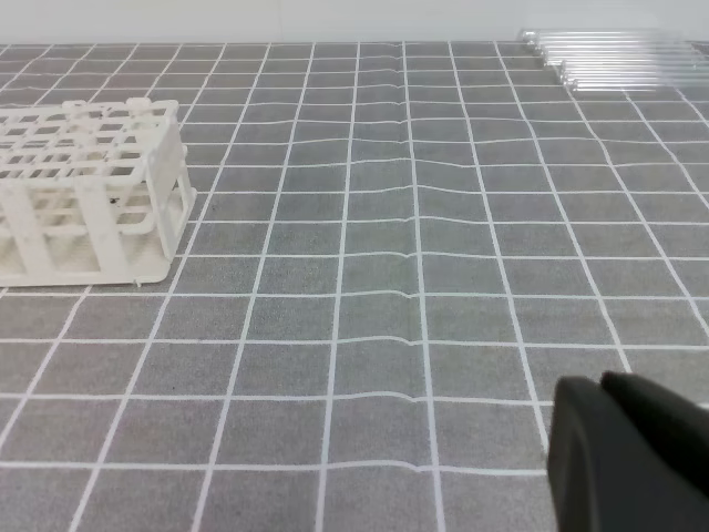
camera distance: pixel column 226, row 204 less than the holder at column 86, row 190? No.
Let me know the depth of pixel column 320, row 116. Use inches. Looks like 22.3 in.
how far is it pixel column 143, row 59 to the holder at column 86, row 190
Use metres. About 0.405 m.
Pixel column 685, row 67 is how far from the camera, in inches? 25.1 in, roughly.
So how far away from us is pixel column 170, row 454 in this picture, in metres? 0.288 m, roughly.
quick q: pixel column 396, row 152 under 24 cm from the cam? No.
